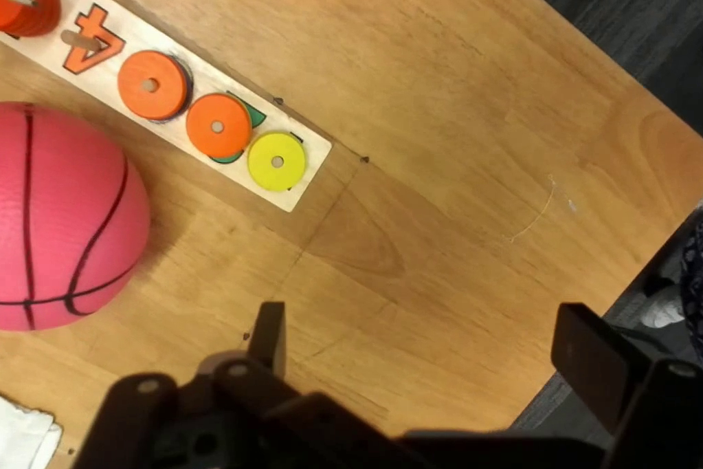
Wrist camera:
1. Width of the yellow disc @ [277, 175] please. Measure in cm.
Something like 3.7 cm.
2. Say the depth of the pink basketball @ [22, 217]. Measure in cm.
Estimated at 22.3 cm.
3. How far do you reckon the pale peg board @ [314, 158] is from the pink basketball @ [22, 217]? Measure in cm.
My estimate is 16.8 cm.
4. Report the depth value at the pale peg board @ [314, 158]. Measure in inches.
That's 12.7 in.
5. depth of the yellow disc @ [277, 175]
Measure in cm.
Estimated at 31.4 cm.
